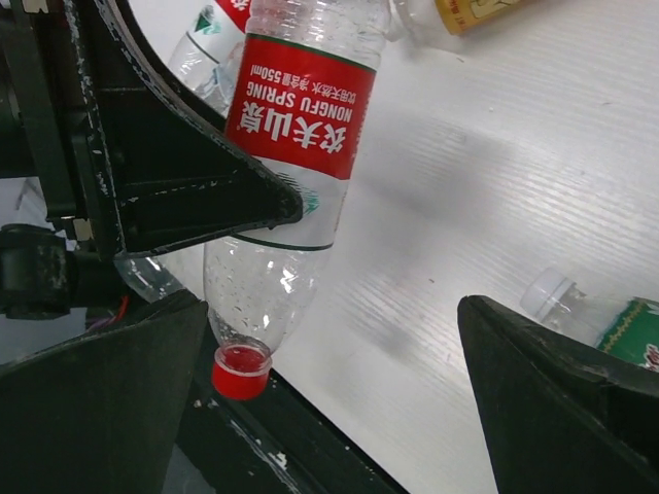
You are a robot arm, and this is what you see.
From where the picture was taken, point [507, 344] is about 11 cm away.
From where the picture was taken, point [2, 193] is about 69 cm away.
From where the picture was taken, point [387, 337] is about 35 cm away.
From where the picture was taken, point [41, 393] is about 7 cm away.
